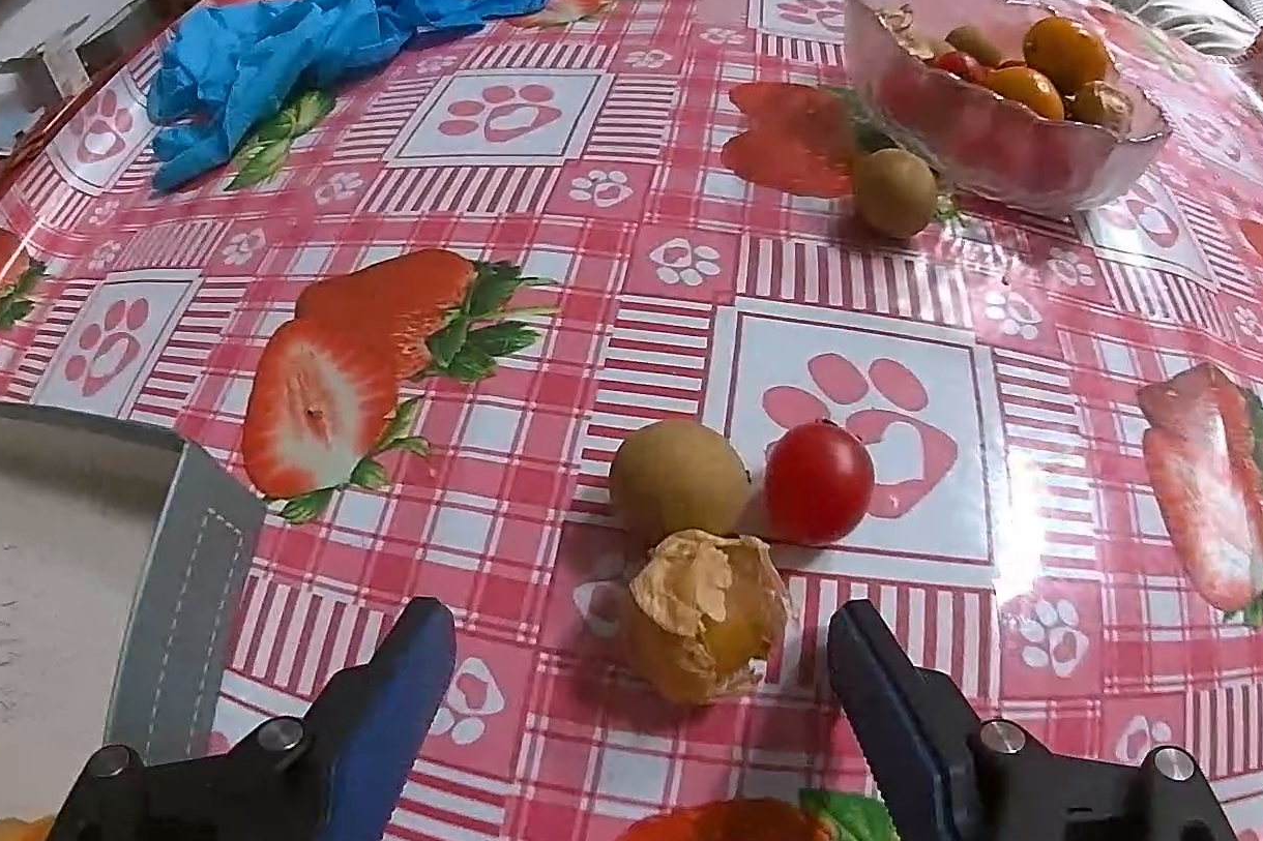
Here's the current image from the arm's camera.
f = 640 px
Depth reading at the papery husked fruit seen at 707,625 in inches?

4.0in

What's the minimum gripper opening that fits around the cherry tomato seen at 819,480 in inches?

0.9in

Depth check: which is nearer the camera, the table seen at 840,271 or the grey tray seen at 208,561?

The grey tray

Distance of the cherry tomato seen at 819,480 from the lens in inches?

4.7in

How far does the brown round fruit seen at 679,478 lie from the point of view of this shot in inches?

4.6in

